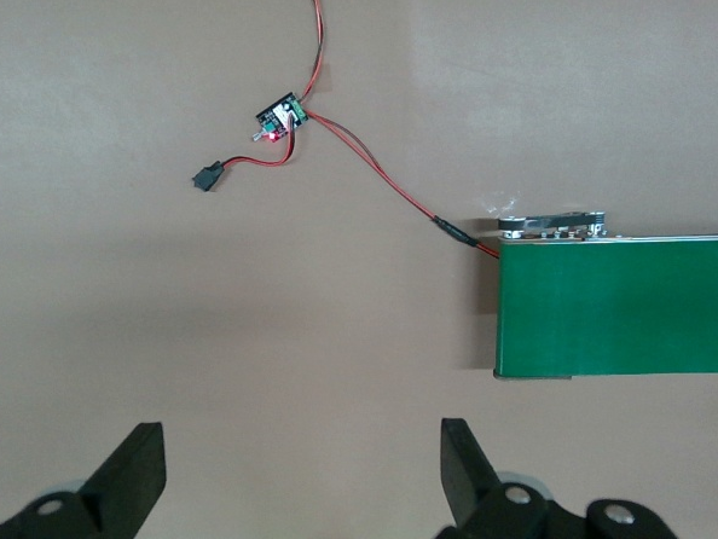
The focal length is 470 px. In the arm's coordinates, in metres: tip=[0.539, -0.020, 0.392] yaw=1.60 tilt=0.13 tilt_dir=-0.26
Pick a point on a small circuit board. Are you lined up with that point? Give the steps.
Small circuit board: pixel (276, 116)
Where the gripper would land: (338, 234)
Gap right in the image ≈ -0.066 m
Gap up in the image ≈ 0.135 m
Image right, in the arm's axes = (cos(yaw), sin(yaw)) = (cos(1.60), sin(1.60)) = (-0.029, 1.000)
Image up, in the arm's axes = (-sin(yaw), cos(yaw)) = (-1.000, -0.029)
Move = gap right × image right + gap up × image up = -0.066 × (-0.029, 1.000) + 0.135 × (-1.000, -0.029) = (-0.133, -0.070) m
Goal = tip + move = (0.539, -0.020) + (-0.133, -0.070) = (0.406, -0.090) m
Distance to move = √((-0.133)² + (-0.070)²) = 0.150 m
Lined up (within 0.02 m)? 0.150 ≥ 0.02, so no
